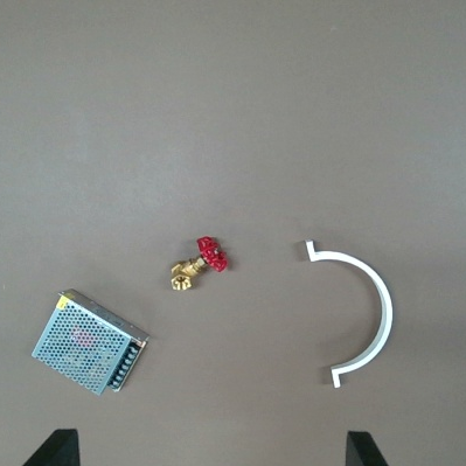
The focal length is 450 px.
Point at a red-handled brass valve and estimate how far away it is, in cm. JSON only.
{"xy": [211, 257], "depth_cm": 56.8}
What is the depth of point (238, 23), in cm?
56.4
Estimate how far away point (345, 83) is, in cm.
56.5
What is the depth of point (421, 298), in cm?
59.8
